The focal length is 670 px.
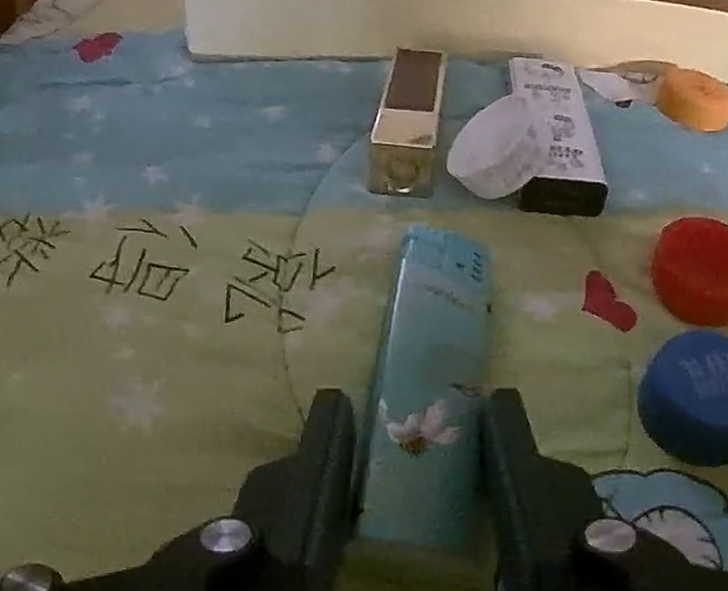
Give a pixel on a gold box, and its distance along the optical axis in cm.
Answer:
(408, 122), 18.4 cm

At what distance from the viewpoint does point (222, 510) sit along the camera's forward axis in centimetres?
11.9

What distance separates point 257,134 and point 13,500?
0.132m

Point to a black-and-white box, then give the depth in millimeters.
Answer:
[557,131], 193 millimeters

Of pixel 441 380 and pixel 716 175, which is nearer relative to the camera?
pixel 441 380

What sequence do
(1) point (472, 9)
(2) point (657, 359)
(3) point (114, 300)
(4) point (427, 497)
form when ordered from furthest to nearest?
(1) point (472, 9) → (3) point (114, 300) → (2) point (657, 359) → (4) point (427, 497)

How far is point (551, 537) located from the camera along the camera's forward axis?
83mm

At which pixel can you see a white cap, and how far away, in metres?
(495,146), 0.182 metres

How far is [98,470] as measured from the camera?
0.402 feet

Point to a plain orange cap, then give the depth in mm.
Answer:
(697, 96), 213 mm

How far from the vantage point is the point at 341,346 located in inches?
5.80

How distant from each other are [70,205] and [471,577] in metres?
0.143

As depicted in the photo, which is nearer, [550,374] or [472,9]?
[550,374]

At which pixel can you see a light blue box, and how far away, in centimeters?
[430, 347], 13.4 centimeters

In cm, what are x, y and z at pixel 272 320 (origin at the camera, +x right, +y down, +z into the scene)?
(-2.1, 0.6, 15.2)

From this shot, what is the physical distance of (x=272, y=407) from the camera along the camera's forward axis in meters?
0.135

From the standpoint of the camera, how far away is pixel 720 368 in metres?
0.126

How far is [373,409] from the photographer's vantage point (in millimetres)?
125

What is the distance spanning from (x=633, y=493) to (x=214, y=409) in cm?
8.7

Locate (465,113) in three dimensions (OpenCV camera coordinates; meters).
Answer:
(0.033, -0.060, 0.213)

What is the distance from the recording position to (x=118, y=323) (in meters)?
0.148

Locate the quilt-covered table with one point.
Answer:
(51, 347)

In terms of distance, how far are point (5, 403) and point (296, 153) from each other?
0.364 feet
